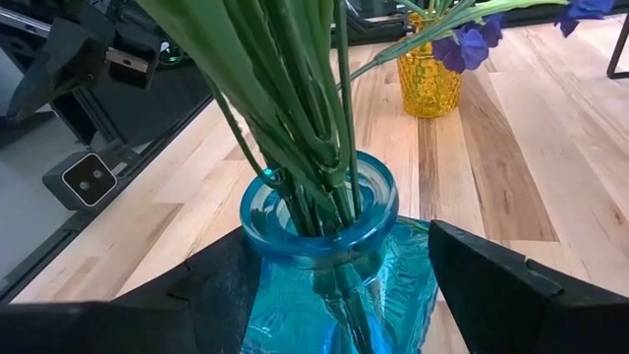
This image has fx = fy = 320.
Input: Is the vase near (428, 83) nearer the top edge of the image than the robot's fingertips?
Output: yes
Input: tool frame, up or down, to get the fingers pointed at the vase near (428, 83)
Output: up
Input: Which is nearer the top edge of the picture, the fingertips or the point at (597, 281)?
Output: the fingertips
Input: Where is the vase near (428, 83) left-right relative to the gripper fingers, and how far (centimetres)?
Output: right: 10.1
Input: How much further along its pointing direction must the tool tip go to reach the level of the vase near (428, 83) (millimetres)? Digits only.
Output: 247
